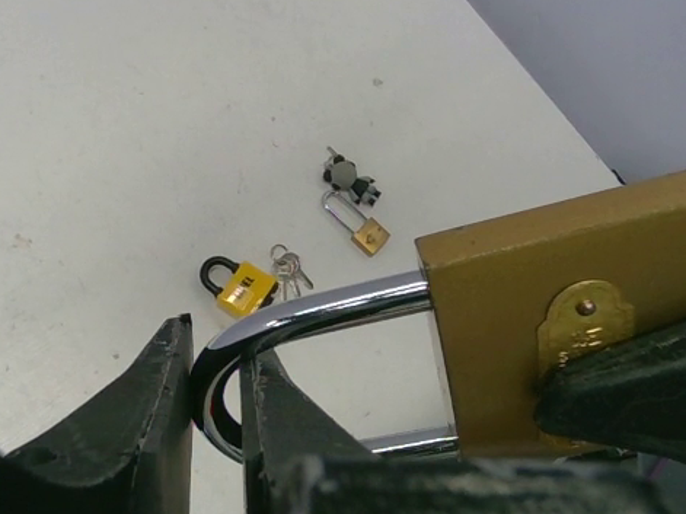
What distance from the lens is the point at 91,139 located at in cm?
55.2

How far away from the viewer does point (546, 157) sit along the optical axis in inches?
29.10

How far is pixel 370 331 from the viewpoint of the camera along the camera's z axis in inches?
23.30

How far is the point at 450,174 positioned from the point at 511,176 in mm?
74

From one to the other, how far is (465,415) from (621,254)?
0.131 feet

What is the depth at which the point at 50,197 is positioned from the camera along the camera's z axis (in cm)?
52.1

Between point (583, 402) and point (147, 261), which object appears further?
point (147, 261)

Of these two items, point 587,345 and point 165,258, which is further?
point 165,258

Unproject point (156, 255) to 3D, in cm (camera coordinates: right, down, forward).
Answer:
(-16.5, -0.1, 54.0)

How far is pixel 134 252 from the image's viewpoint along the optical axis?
0.533 metres

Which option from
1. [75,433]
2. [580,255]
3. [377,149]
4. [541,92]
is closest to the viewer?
[75,433]

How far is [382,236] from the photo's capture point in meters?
0.615

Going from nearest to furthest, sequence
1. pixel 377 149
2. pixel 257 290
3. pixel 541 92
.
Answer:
pixel 257 290
pixel 377 149
pixel 541 92

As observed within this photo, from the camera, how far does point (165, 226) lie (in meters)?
0.551

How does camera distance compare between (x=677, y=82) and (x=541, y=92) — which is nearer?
(x=677, y=82)

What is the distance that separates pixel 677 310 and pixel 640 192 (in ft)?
0.072

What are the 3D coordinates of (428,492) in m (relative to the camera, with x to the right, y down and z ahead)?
(0.004, 0.012, 0.033)

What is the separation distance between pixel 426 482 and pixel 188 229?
546 mm

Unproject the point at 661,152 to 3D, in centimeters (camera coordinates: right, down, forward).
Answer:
(35.3, -11.8, 76.8)

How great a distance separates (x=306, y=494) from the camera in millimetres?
32

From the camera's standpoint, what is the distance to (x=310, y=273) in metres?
0.589

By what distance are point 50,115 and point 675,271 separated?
0.554 m

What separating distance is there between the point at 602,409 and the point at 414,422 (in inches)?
18.97
